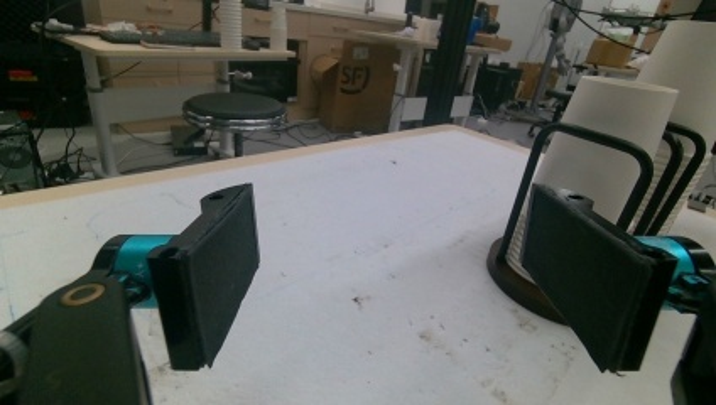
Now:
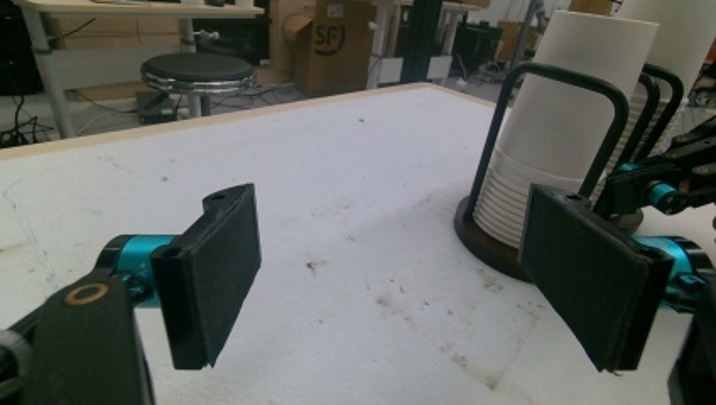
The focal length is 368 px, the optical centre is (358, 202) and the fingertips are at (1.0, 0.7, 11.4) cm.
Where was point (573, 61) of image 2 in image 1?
[599, 122]
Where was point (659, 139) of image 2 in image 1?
[685, 190]
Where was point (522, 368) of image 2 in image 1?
out of view
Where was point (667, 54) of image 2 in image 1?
[689, 114]
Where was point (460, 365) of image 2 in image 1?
[500, 400]
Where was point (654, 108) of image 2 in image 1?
[678, 162]
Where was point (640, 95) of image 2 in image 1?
[665, 151]
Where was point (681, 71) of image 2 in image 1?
[703, 129]
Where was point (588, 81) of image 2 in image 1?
[613, 141]
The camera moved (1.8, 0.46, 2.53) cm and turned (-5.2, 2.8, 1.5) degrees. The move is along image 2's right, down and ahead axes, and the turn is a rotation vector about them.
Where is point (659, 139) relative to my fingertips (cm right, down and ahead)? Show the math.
In image 1: (685, 190)
Lens distortion: small, but the parallax is too slight for a reliable depth
Depth by eye ≈ 25.9 cm
Right of the camera ≈ 21.5 cm
Down from the camera ≈ -4.5 cm
From the fingertips = (right, down, depth) − fingertips = (21.5, -4.5, 25.9) − (1.0, 0.7, 11.4) = (20.5, -5.2, 14.5) cm
Would closing now pinch that exact spot? no
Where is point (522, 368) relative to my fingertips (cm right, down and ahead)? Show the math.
In image 1: out of view, so can't triangulate
Depth by eye ≈ 18.6 cm
Right of the camera ≈ 8.4 cm
Down from the camera ≈ 8.5 cm
From the fingertips = (right, down, depth) − fingertips = (8.4, 8.5, 18.6) − (1.0, 0.7, 11.4) = (7.4, 7.8, 7.2) cm
Would closing now pinch that exact spot? no
